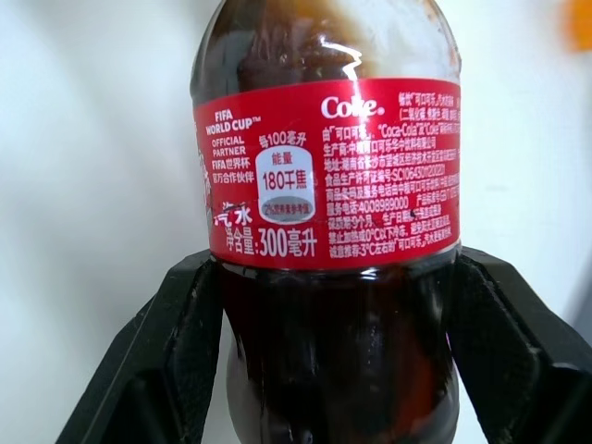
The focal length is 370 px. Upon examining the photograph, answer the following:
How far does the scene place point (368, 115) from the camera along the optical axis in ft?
0.202

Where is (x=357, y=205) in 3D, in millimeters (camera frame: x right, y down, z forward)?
(12, -3, 64)

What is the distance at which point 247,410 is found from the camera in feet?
0.248

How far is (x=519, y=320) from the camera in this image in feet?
0.204

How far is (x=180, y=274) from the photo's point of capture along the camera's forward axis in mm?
77

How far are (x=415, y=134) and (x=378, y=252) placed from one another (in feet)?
0.072

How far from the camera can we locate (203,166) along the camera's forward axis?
7.4 centimetres

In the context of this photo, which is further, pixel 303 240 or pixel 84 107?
pixel 84 107

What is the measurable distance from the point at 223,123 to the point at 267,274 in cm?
2.8

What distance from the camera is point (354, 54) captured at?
0.060 meters

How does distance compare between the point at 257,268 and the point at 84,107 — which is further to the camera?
the point at 84,107

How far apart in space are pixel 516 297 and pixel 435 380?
23 mm

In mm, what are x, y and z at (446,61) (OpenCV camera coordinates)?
(30, -30, 69)

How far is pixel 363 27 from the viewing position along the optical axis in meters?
0.061

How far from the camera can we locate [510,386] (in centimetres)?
6.4

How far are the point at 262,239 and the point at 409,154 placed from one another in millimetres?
30

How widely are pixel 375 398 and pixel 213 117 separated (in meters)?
0.060

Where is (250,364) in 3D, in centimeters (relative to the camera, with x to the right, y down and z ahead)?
(-0.8, 2.9, 7.3)

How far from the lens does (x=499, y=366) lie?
0.066m
